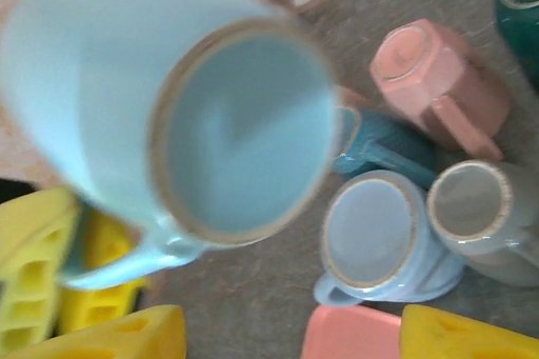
**Question:** Based on the image, should the gripper go right or left to steer clear of the light blue mug at (x=172, y=92)?
**Answer:** right

**Question:** Should the gripper move up or down in the image if it needs to get closer to the light blue mug at (x=172, y=92)?
**Answer:** up

